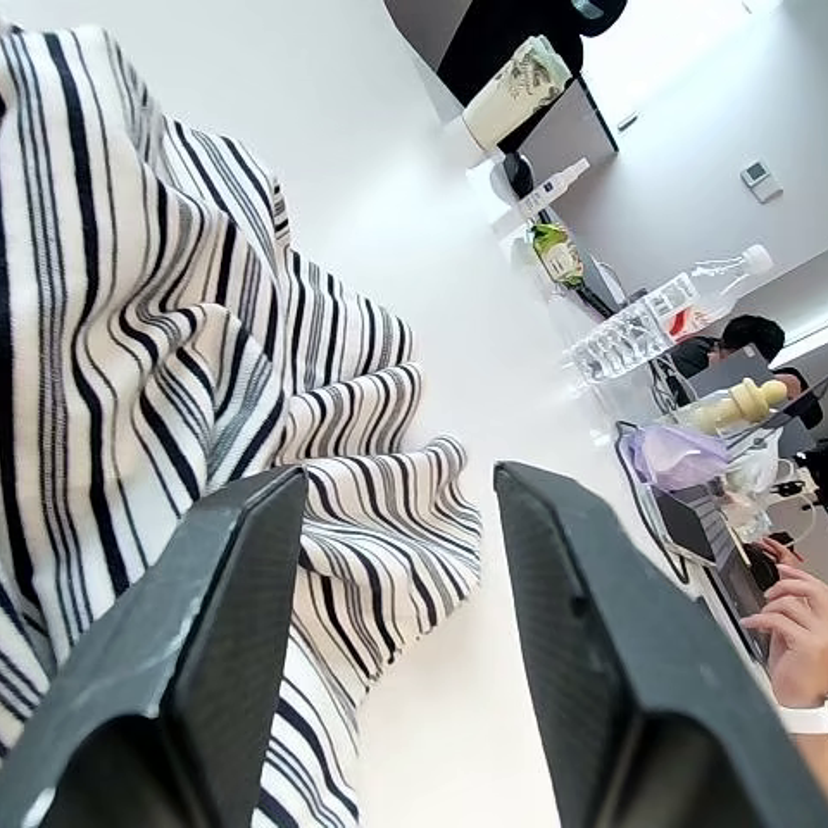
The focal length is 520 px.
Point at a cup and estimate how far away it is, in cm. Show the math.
Location: (513, 87)
Endpoints: (497, 74), (531, 115)
Size in pixels = √((531 - 497)² + (115 - 74)²) = 53 px
Physical size ≈ 7.6 cm
Distance = focal length · physical size / size in pixels = 520 · 7.6 / 53 = 74.6 cm
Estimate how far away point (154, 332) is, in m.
0.158
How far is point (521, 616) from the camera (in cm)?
8.4
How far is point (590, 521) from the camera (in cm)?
7.2
